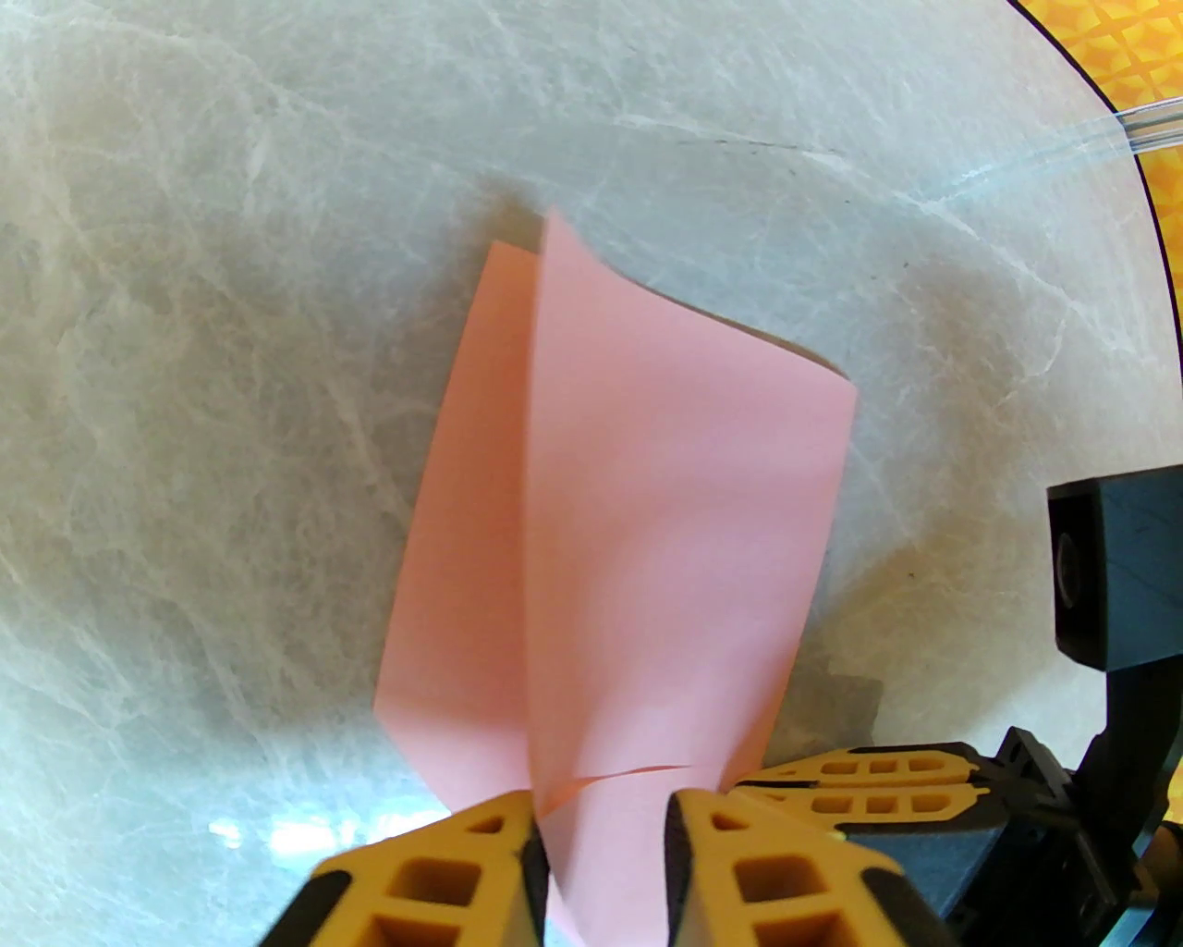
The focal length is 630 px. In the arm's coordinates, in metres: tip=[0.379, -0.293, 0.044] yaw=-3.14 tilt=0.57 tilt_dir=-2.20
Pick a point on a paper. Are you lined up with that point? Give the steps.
Paper: at (630, 488)
Where the gripper would land: (500, 715)
Offset right in the image ~ 0.028 m
Offset up in the image ~ 0.046 m
Image right, in the arm's axes = (cos(yaw), sin(yaw)) = (cos(-3.14), sin(-3.14)) = (-1.000, -0.002)
Image up, in the arm's axes = (-sin(yaw), cos(yaw)) = (0.002, -1.000)
Move = offset right * image right + offset up * image up = 0.028 * (-1.000, -0.002) + 0.046 * (0.002, -1.000) = (-0.028, -0.046) m
Target = tip + move = (0.379, -0.293) + (-0.028, -0.046) = (0.351, -0.339) m
Length of the move = sqrt((-0.028)**2 + (-0.046)**2) = 0.054 m
Lined up (within 0.02 m)? 0.054 >= 0.02, so no
